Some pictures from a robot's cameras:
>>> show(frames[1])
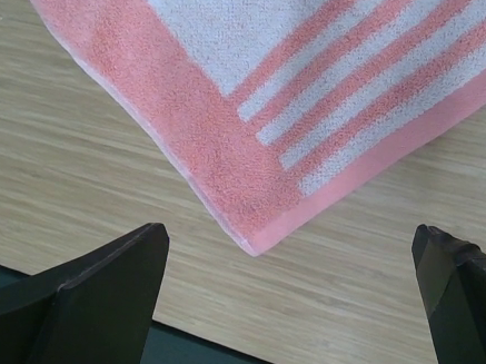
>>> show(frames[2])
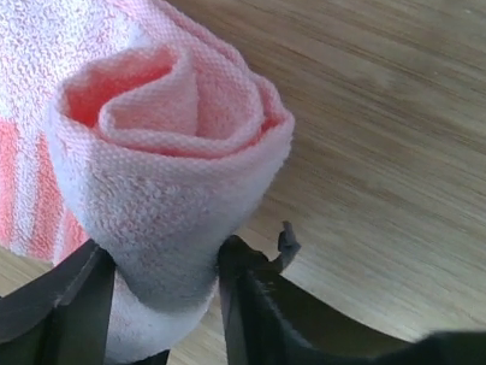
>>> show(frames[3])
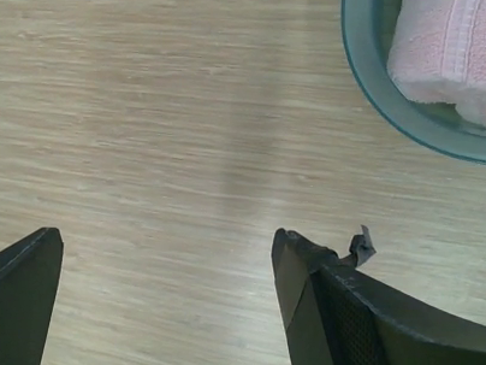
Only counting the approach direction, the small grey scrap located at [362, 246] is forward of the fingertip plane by 85 millimetres.
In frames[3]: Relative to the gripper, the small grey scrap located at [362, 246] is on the right.
